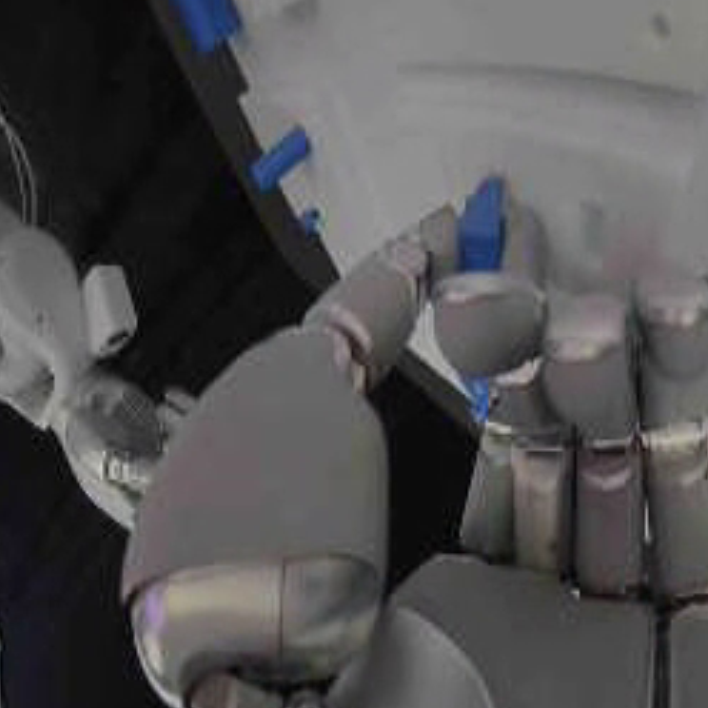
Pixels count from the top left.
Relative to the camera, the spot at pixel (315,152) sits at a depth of 8.9 inches.
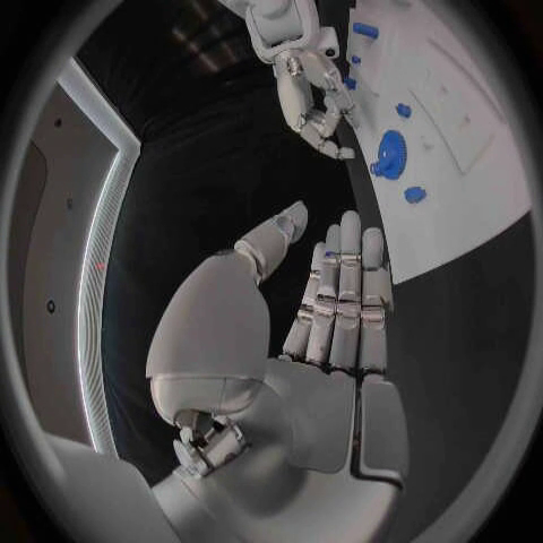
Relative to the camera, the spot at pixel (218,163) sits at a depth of 31.9 inches.
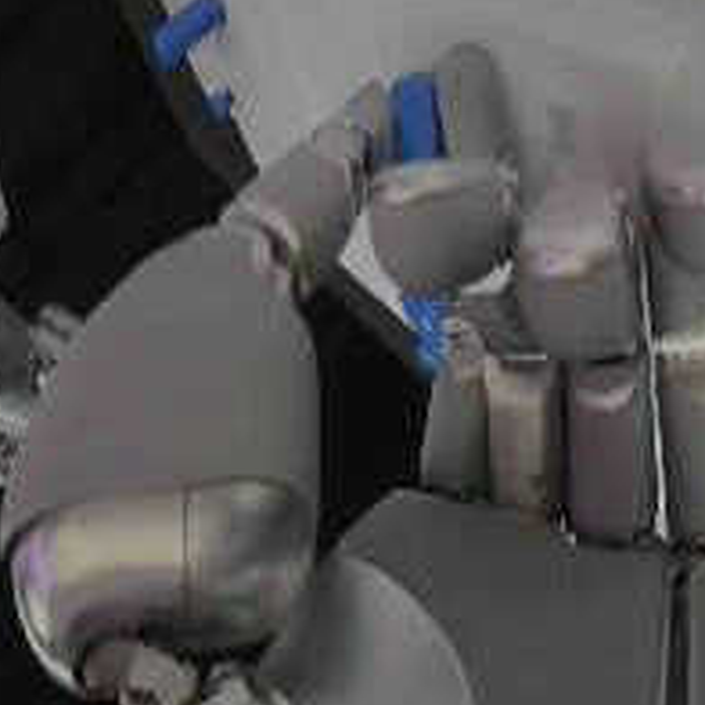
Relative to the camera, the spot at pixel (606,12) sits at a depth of 3.1 inches.
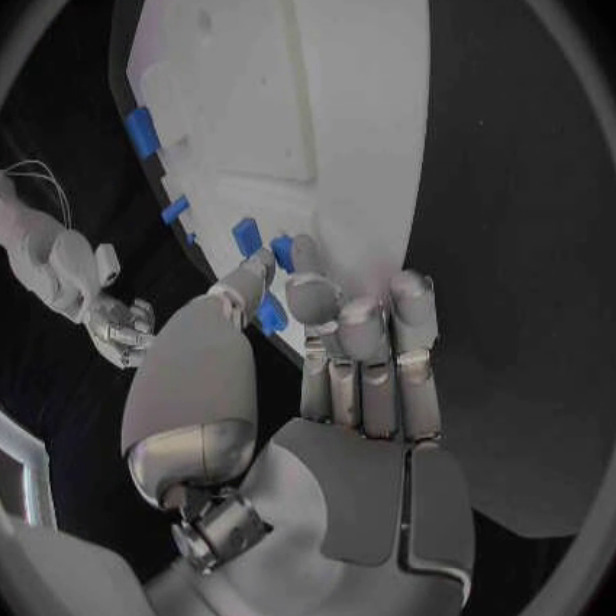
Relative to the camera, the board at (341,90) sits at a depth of 2.6 inches.
